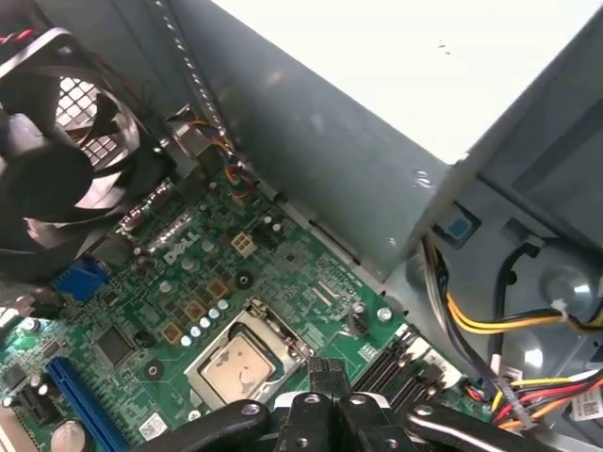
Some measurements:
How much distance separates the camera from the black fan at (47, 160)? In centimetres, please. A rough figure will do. 15 centimetres
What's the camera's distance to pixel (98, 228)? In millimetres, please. 198 millimetres
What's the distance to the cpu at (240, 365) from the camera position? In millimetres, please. 212 millimetres
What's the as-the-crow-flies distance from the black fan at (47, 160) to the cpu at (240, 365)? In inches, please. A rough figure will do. 6 inches
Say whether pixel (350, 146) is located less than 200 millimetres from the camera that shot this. Yep
